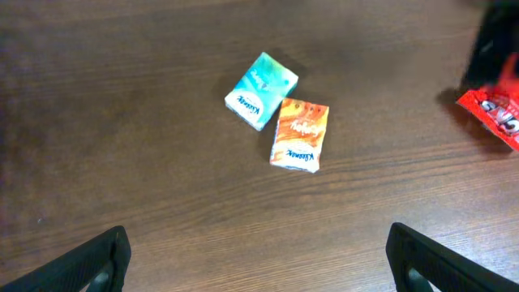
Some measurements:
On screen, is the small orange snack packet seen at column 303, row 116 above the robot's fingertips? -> Yes.
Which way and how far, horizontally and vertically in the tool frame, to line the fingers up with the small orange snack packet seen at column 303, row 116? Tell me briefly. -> Move the gripper 0.049 m right and 0.026 m down.
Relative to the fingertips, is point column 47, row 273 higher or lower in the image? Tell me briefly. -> In the image, point column 47, row 273 appears lower than the fingertips.
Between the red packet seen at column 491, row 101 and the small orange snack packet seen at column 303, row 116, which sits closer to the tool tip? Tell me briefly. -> The small orange snack packet.
